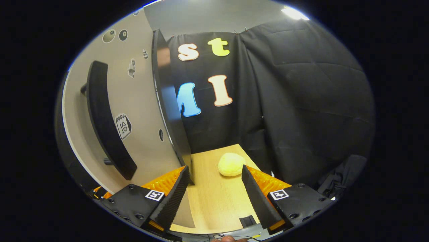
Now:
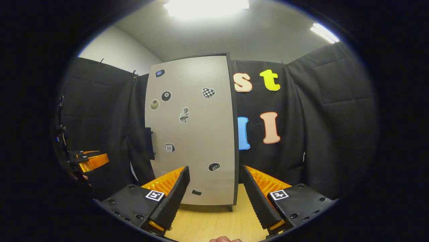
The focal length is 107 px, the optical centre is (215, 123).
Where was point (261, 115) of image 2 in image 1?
[209, 79]
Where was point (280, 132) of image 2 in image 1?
[231, 94]
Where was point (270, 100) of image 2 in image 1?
[219, 64]
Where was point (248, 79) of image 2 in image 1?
[194, 48]
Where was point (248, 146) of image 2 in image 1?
[198, 111]
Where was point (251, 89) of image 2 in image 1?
[197, 57]
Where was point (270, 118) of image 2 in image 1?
[218, 80]
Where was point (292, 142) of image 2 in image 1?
[247, 104]
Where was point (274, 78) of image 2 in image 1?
[224, 45]
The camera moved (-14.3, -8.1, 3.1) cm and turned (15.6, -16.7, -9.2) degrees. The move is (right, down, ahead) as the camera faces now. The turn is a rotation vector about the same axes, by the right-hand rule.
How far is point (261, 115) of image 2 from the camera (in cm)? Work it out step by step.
Match in image 1: (209, 79)
Lens distortion: too large to triangulate
Estimated depth ≈ 83.3 cm
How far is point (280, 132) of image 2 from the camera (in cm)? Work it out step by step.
Match in image 1: (231, 94)
Lens distortion: too large to triangulate
Estimated depth ≈ 79.5 cm
